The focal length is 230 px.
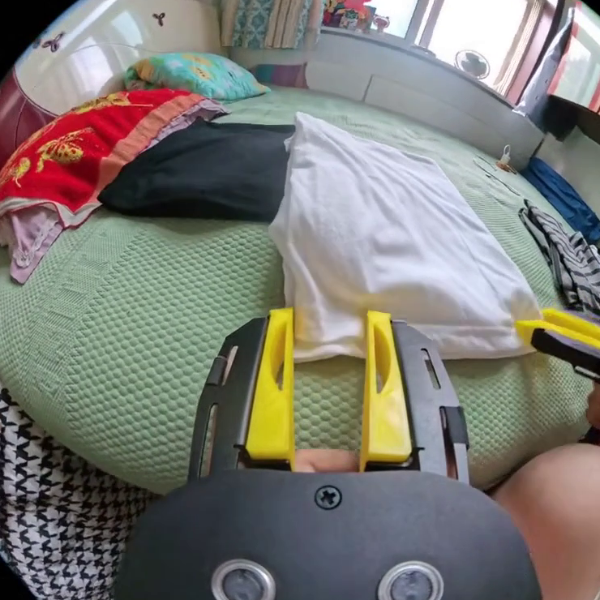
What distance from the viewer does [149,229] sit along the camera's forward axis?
230 millimetres

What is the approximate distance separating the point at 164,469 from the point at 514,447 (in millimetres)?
320

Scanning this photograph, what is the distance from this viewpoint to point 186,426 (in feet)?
0.44

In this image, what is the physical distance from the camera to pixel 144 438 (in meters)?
0.13

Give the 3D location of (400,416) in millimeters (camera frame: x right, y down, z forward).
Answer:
(33, 39, 65)

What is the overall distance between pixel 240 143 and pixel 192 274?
293mm

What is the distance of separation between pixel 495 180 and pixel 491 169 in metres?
0.28

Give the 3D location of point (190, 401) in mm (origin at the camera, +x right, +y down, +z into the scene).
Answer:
(-79, 69, 143)

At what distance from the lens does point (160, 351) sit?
15.9 cm

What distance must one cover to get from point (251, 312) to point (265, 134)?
41.2cm

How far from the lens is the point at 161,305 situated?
18.1 centimetres

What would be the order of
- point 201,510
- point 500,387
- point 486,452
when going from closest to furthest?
point 201,510 < point 486,452 < point 500,387

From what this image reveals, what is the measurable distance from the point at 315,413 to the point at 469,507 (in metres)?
0.12

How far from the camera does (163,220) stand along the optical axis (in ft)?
0.79

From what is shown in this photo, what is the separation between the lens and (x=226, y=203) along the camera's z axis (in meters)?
0.23

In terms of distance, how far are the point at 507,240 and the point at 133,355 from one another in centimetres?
57.5

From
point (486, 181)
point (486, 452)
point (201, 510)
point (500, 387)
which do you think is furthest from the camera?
point (486, 181)

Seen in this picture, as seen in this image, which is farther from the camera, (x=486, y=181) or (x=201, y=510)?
(x=486, y=181)

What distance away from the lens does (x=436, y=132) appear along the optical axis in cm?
99.3

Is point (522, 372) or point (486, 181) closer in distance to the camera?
point (522, 372)

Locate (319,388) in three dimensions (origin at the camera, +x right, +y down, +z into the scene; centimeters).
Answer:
(1.3, 6.3, 15.5)

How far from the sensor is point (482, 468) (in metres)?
0.13

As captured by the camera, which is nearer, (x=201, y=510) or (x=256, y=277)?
(x=201, y=510)
